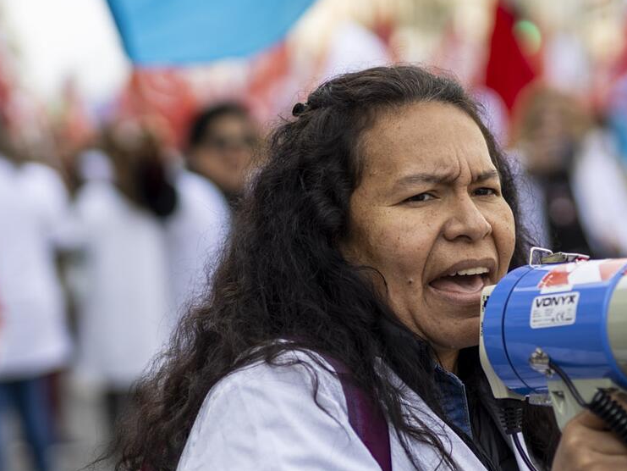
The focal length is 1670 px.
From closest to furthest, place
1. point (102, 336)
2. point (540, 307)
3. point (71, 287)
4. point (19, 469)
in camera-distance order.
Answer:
point (540, 307) → point (102, 336) → point (19, 469) → point (71, 287)

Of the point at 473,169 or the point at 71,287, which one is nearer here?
the point at 473,169

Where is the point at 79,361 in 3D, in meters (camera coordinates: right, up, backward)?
(-1.31, -0.71, -9.58)

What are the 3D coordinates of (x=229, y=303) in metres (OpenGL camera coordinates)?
(-0.10, -0.08, -2.07)

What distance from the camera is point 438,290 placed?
77.8 inches

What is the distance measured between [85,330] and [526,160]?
2505 mm

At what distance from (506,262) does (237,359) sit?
0.37 m

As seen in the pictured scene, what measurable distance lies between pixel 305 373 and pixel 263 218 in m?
0.34

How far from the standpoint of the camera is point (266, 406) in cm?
178

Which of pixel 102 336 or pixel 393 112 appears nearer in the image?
pixel 393 112

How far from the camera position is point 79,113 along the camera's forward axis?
21261mm

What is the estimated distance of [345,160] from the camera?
2019 mm

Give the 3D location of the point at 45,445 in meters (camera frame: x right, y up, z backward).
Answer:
(-1.23, -0.97, -7.87)

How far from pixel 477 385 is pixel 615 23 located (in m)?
46.9

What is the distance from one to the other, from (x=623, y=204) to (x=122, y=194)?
3.17 metres

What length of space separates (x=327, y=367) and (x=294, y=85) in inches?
645

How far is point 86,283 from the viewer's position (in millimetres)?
8076

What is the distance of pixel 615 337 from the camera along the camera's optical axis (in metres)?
1.66

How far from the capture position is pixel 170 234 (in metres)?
6.95

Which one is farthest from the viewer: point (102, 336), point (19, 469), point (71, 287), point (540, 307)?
point (71, 287)

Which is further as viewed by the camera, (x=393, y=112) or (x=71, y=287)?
(x=71, y=287)

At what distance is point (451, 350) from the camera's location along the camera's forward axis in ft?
6.60

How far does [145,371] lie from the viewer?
235cm
